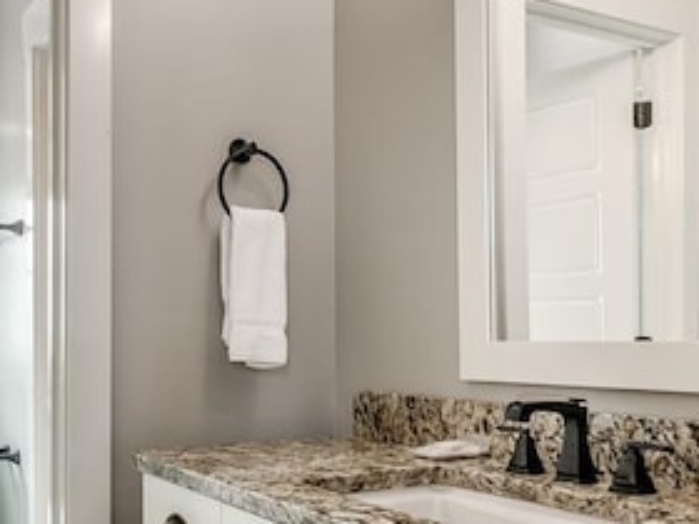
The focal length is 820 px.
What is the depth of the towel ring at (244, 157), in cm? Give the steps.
Endpoints: (228, 143), (228, 212)
Physical size ≈ 15.6 cm
Apparent size = 212 - 143 = 69 px
Distance = focal length * physical size / apparent size = 820 * 15.6 / 69 = 185.4 cm
